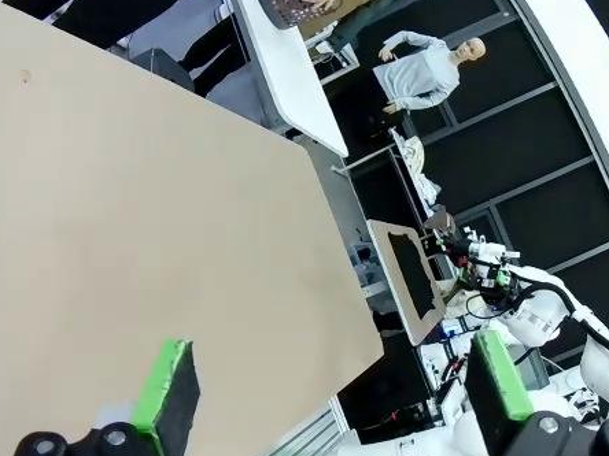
Estimate depth: pixel [591, 63]. Give it in m. Digits only.
4.2
Where along the depth axis is pixel [584, 174], counting from the camera in m? Digits only.
4.5
Tell me how far it is between pixel [168, 271] and pixel [538, 107]. Give it in m. Digits only.
5.0
Compute the depth difference, pixel [168, 271] minus pixel [2, 269]. Give it in m. Digits only.
0.2
Is pixel [417, 8] further away from the camera than pixel [590, 92]?
yes
Distance, pixel [2, 269] to pixel [417, 8] in m? Digits only.
5.5
